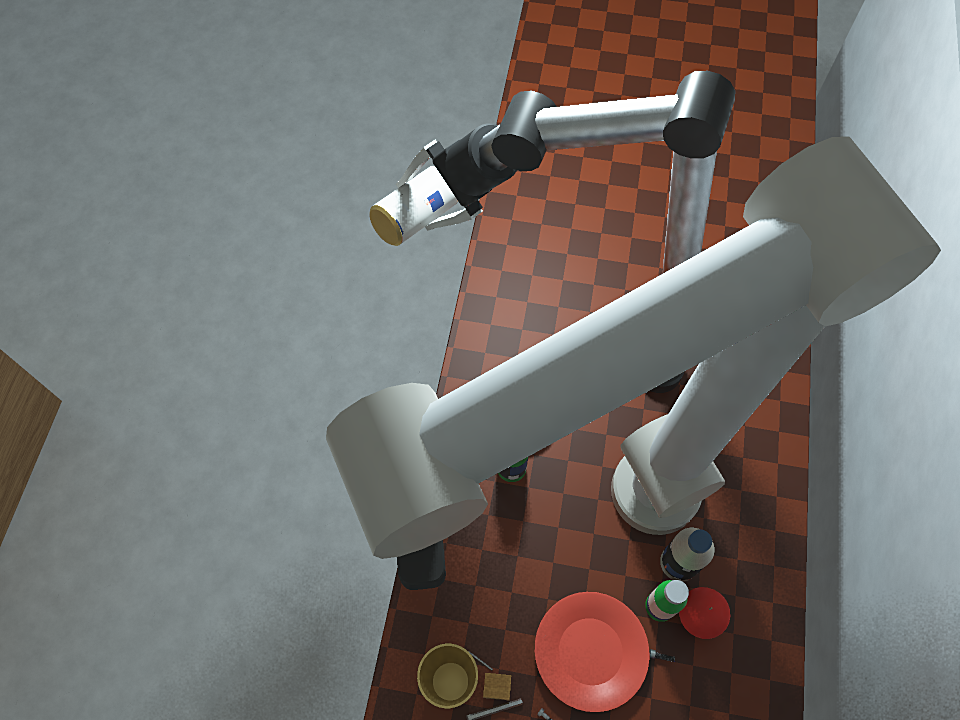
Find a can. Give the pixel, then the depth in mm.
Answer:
(411, 207), 1184 mm

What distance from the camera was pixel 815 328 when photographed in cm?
75.4

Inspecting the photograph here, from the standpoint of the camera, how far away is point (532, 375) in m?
0.678

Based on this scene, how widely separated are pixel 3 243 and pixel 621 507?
7.025ft

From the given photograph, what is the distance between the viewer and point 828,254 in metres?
0.641

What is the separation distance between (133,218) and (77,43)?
2.554ft

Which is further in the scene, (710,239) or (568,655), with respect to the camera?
(710,239)

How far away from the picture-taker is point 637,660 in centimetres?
119.9

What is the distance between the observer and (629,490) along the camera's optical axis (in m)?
1.282

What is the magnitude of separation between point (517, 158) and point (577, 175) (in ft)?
2.145

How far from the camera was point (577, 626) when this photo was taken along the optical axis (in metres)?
1.228

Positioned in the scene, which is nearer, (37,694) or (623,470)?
(623,470)

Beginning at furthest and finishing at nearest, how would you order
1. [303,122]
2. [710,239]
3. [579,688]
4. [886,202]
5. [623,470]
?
1. [303,122]
2. [710,239]
3. [623,470]
4. [579,688]
5. [886,202]

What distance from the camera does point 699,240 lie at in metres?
1.041

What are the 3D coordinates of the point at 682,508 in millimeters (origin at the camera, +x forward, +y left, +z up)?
(1201, -287, -210)

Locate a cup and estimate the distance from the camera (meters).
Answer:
(447, 675), 1.201 meters

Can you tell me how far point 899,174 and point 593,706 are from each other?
99.6cm

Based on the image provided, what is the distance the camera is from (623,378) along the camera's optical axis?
670 mm

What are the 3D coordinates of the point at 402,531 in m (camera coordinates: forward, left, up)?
(0.669, 0.061, -0.135)
